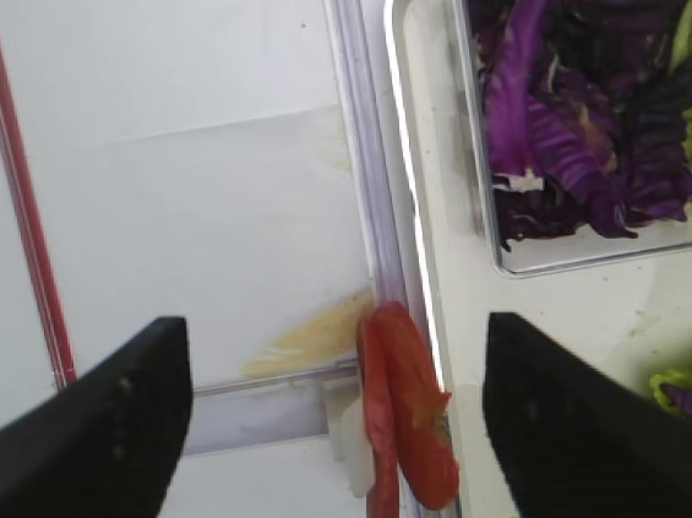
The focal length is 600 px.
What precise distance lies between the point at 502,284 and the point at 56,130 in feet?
0.743

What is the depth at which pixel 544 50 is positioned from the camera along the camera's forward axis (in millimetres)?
255

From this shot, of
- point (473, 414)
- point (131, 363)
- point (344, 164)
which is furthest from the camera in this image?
point (473, 414)

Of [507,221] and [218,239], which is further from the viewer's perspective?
[218,239]

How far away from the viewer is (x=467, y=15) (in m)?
0.247

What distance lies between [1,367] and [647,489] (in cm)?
31.5

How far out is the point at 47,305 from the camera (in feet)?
0.975

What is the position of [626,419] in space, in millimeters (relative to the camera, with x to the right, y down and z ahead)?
(36, 20, 80)

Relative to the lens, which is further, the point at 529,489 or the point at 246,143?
the point at 246,143

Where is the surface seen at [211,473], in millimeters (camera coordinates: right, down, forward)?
(-70, 110, 319)

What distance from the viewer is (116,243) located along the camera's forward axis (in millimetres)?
292

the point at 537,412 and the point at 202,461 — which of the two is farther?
the point at 202,461

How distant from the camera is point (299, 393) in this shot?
0.311 m

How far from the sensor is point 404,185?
0.947ft

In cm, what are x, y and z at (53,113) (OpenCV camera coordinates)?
(-13.7, -6.8, 27.7)

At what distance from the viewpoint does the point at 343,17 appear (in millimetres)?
272

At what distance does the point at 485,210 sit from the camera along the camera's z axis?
0.820ft

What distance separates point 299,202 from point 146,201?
7.4 cm

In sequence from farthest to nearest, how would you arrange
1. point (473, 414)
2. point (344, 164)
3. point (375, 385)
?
point (473, 414), point (344, 164), point (375, 385)

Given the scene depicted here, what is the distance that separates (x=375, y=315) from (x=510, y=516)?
0.457ft

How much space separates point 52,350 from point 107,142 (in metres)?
0.108

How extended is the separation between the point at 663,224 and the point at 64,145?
0.288 meters

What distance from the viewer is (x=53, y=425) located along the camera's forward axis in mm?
79
